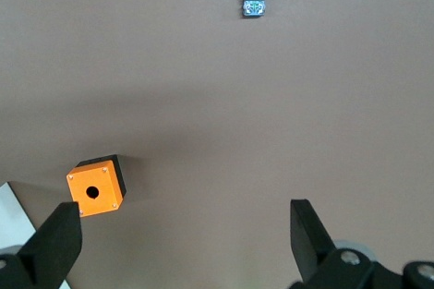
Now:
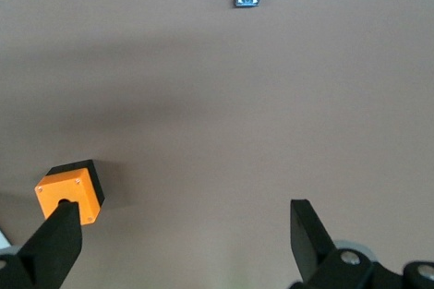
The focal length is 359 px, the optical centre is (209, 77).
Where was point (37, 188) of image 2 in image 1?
[68, 177]
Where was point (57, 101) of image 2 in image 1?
[87, 100]
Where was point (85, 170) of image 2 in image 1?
[110, 162]
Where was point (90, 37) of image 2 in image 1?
[119, 44]
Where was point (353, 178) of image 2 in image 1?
[353, 174]
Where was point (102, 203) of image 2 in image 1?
[124, 193]
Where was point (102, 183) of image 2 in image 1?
[124, 176]
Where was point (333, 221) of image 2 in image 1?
[337, 215]
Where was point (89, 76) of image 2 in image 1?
[116, 78]
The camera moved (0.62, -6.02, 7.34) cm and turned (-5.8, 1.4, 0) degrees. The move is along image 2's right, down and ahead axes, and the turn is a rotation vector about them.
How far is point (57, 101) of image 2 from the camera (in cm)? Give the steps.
Same point in image 1: (87, 100)
Lens distortion: small
Without the rotation = (87, 100) rotated by (5.8, -1.4, 0) degrees = (77, 64)
Parallax in y = 64 - 101 = -37 px
Pixels from centre = 64 - 77 = -13 px
Depth = (focal length × move down - pixels from centre × move ahead) / parallax = (359 × (-6.02) - (-13) × 7.34) / (-37) = (-2161.18 - (-95.42)) / (-37) = -2065.76 / (-37) = 55.8 cm
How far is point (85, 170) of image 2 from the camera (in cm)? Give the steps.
Same point in image 1: (110, 162)
Lens distortion: small
Without the rotation = (110, 162) rotated by (5.8, -1.4, 0) degrees = (102, 125)
Parallax in y = 125 - 170 = -45 px
Pixels from centre = 125 - 77 = 48 px
Depth = (focal length × move down - pixels from centre × move ahead) / parallax = (359 × (-6.02) - 48 × 7.34) / (-45) = (-2161.18 - 352.32) / (-45) = -2513.5 / (-45) = 55.9 cm
